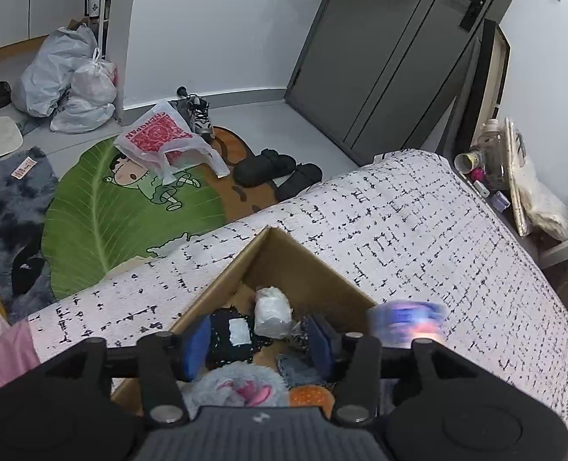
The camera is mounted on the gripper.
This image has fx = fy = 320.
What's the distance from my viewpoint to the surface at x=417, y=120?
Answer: 1.186 metres
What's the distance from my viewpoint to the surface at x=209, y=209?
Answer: 0.955 metres
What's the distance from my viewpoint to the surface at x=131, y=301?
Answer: 0.264 metres
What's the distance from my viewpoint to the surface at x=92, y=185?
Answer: 0.859 metres
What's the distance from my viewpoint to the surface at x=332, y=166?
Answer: 1.390 metres
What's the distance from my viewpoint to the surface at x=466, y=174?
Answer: 0.827 metres
